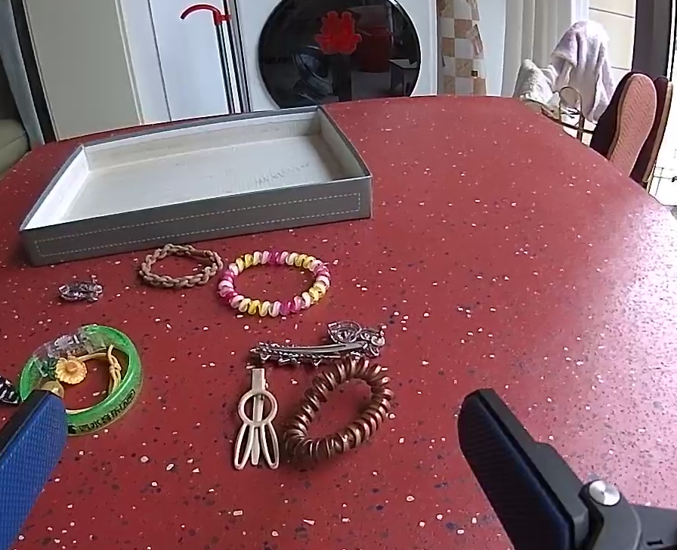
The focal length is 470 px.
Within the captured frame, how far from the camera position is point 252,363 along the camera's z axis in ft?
0.83

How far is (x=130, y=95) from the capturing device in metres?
1.03

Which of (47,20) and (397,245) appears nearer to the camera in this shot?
(397,245)

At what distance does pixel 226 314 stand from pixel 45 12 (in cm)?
109.3

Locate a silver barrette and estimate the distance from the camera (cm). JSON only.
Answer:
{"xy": [319, 347], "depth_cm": 25.2}

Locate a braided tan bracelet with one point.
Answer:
[183, 266]

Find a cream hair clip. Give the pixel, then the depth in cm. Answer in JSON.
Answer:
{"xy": [258, 423], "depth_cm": 21.4}

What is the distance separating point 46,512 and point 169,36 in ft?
4.60

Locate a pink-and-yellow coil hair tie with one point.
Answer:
(273, 285)

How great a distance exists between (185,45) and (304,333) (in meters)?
1.30

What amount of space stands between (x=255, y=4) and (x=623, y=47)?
165.5cm

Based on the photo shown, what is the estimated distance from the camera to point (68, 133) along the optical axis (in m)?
1.06

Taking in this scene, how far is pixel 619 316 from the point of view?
0.899ft

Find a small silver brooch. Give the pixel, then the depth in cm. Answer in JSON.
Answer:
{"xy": [81, 291], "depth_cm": 29.7}

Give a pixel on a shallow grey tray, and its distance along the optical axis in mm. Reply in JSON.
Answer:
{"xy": [198, 219], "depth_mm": 342}

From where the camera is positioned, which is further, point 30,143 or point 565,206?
point 30,143

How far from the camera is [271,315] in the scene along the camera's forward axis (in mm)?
281

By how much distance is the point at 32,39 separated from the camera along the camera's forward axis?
88.6cm

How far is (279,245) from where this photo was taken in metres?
0.35

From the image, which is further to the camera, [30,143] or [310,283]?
[30,143]

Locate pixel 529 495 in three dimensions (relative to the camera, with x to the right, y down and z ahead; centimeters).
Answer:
(3.9, 4.2, 7.8)

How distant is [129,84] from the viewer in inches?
39.87

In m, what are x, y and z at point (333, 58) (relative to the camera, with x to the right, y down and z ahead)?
(0.003, -0.650, 1.300)
